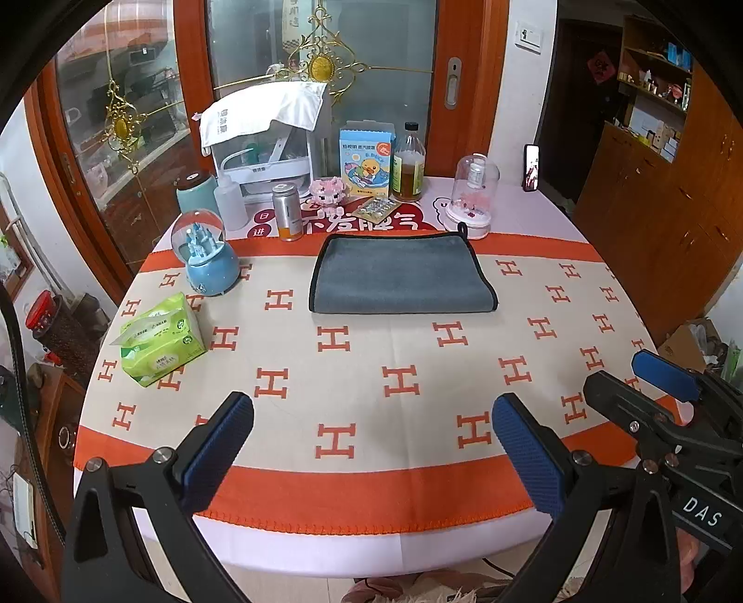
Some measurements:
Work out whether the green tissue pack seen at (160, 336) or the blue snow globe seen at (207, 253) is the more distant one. It would be the blue snow globe.
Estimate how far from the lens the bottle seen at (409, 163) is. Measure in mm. Roughly 576 millimeters from the viewpoint.
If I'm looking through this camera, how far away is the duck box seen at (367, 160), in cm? It's roughly 60.1 centimeters from the lens.
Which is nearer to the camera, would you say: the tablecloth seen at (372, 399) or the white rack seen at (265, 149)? Pretty sure it's the tablecloth.
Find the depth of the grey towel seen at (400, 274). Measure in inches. I'd estimate 18.8 inches.
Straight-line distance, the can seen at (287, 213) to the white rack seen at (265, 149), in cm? Close to 23.2 centimeters.
